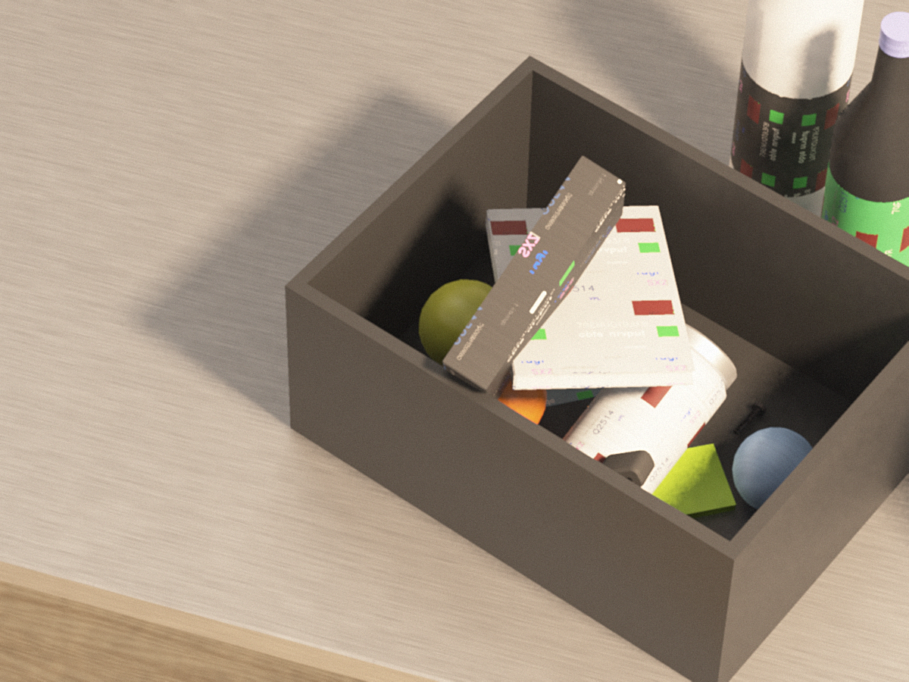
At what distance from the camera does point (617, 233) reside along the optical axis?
253.1 cm

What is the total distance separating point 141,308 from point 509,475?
394 millimetres

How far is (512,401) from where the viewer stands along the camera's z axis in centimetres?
251.3

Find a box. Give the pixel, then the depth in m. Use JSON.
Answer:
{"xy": [538, 277], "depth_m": 2.385}

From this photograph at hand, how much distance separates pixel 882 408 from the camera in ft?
7.900

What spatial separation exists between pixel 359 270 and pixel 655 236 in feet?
0.745

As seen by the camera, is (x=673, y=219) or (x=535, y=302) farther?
(x=673, y=219)

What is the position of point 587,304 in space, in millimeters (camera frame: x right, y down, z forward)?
(98, -27, 2465)

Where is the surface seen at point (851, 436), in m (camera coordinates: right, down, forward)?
(0.284, 0.068, 2.378)

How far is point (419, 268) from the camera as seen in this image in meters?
2.597

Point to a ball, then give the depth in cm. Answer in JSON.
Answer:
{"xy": [766, 462], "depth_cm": 248.2}

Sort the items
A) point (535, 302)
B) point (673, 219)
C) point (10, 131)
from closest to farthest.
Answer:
point (535, 302)
point (673, 219)
point (10, 131)

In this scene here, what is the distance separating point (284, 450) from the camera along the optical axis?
2.561m

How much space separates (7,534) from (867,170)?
2.307ft

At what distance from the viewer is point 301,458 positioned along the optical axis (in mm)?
2557

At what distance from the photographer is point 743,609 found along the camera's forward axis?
2.371m

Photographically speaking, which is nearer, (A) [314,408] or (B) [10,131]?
(A) [314,408]

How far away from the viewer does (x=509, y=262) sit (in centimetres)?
249.8

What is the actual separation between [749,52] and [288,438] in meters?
0.467
